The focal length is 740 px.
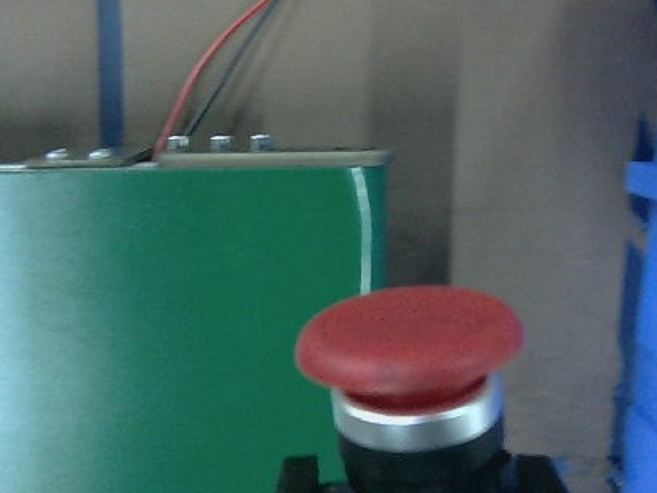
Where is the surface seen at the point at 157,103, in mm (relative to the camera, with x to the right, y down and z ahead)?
(-73, -62, 322)

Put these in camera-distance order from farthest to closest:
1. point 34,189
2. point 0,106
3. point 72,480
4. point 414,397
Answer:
point 0,106
point 72,480
point 34,189
point 414,397

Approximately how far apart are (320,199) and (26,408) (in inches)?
5.16

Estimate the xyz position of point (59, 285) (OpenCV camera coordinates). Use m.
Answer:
(-0.094, 0.014, 0.266)

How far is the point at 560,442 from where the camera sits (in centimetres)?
36.5

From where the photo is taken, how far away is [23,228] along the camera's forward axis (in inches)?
10.29

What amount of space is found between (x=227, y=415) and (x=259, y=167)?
93 mm

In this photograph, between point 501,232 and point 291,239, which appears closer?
point 291,239

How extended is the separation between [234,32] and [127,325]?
0.132 m

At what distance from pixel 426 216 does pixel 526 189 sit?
48 millimetres

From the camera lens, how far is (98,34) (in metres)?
0.315

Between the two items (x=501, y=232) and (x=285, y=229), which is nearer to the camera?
(x=285, y=229)

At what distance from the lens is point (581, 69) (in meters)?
0.326

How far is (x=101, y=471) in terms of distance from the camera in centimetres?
28.2

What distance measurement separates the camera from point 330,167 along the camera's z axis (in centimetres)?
26.0

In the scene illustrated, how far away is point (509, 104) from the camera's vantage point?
328 millimetres

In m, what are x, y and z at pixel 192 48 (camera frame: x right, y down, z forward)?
(-0.058, -0.084, 0.318)

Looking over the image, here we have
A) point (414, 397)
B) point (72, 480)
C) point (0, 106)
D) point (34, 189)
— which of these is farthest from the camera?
point (0, 106)

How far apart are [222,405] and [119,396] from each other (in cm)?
3.8

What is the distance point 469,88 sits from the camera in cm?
32.6

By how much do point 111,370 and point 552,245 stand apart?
201 mm

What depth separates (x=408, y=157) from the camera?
33.1 centimetres

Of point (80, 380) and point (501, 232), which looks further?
point (501, 232)
